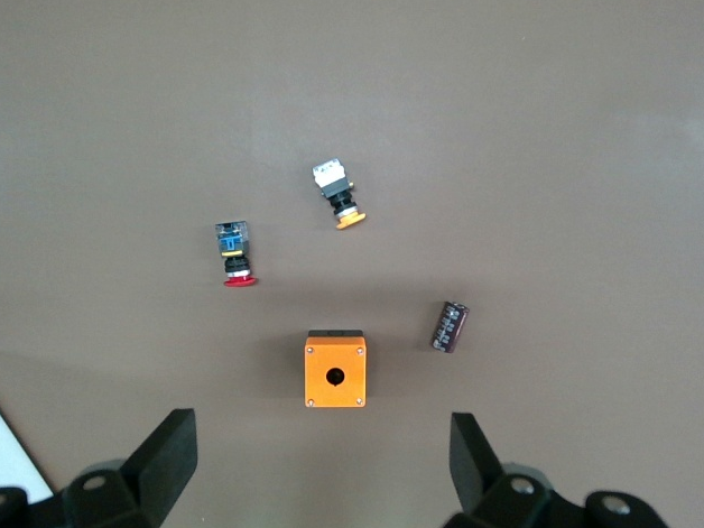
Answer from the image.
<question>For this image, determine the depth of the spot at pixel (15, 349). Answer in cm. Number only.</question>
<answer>56.0</answer>
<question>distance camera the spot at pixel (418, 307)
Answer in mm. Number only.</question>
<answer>566</answer>
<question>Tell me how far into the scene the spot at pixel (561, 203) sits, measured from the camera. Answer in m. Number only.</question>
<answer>0.550</answer>
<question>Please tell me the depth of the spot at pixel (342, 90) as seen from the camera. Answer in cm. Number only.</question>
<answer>52.2</answer>
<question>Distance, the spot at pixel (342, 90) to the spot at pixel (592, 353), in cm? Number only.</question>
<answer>47.7</answer>
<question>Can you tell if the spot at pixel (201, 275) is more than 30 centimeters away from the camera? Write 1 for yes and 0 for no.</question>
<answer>1</answer>
